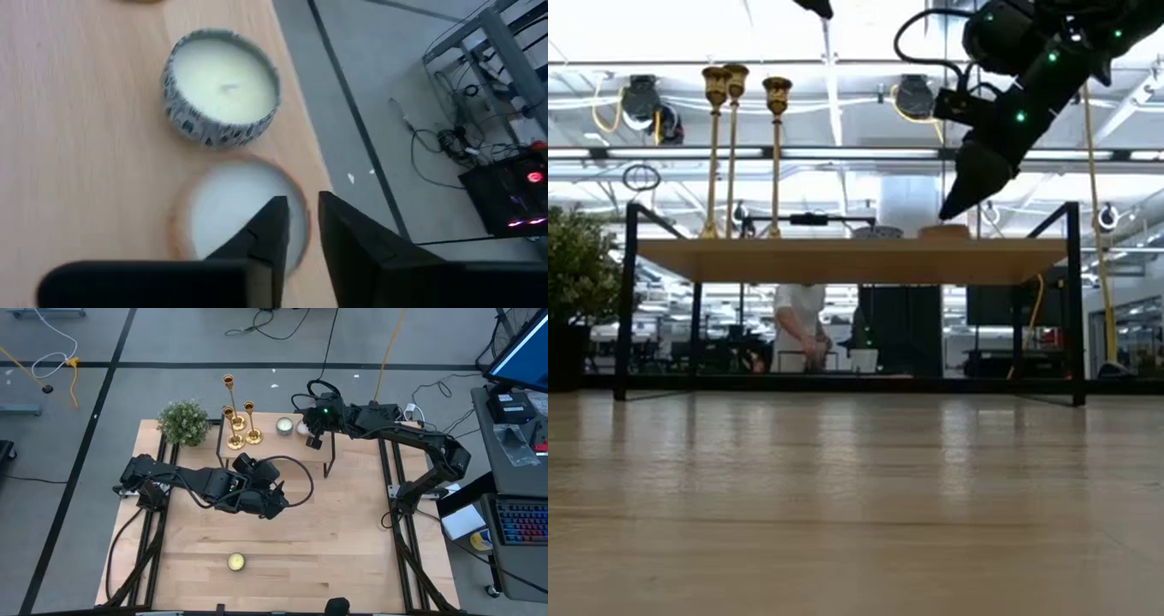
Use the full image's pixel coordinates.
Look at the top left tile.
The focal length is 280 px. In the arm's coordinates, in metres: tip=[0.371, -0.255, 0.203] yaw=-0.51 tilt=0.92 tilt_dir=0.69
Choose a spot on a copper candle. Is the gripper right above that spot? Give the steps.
Copper candle: at (235, 215)
Going straight down, the gripper lands at: (253, 229)
Gap right in the image: about -0.011 m
Gap up in the image: about 0.007 m
Image right, in the arm's axes = (cos(yaw), sin(yaw)) = (cos(-0.51), sin(-0.51)) = (0.873, -0.488)
Image up, in the arm's axes = (-sin(yaw), cos(yaw)) = (0.488, 0.873)
Move = gap right * image right + gap up * image up = -0.011 * (0.873, -0.488) + 0.007 * (0.488, 0.873) = (-0.006, 0.011) m
Goal = tip + move = (0.371, -0.255) + (-0.006, 0.011) = (0.365, -0.244) m
Distance to move = sqrt((-0.006)^2 + 0.011^2) = 0.013 m
Lined up (within 0.02 m)? 0.013 < 0.02, so yes
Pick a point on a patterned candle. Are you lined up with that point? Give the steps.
Patterned candle: at (221, 88)
Going straight down, the gripper lands at: (253, 229)
Gap right in the image: about -0.034 m
Gap up in the image: about 0.061 m
Image right, in the arm's axes = (cos(yaw), sin(yaw)) = (cos(-0.51), sin(-0.51)) = (0.873, -0.488)
Image up, in the arm's axes = (-sin(yaw), cos(yaw)) = (0.488, 0.873)
Move = gap right * image right + gap up * image up = -0.034 * (0.873, -0.488) + 0.061 * (0.488, 0.873) = (0.000, 0.070) m
Goal = tip + move = (0.371, -0.255) + (0.000, 0.070) = (0.371, -0.185) m
Distance to move = sqrt(0.000^2 + 0.070^2) = 0.070 m
Lined up (within 0.02 m)? 0.070 >= 0.02, so no
